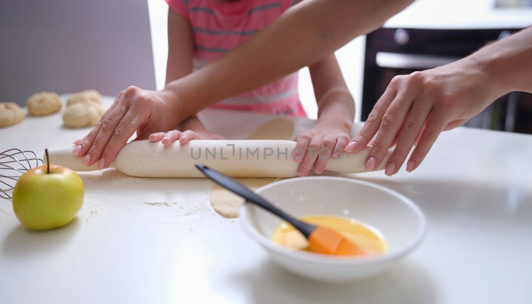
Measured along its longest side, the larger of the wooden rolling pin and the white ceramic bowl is the wooden rolling pin.
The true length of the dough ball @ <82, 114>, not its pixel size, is 7.4 centimeters.
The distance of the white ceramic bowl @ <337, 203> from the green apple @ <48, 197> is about 28.3 centimeters.
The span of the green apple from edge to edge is 7.4 centimeters.
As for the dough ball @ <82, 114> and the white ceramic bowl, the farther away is the dough ball.
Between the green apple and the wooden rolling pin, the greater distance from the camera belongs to the wooden rolling pin.
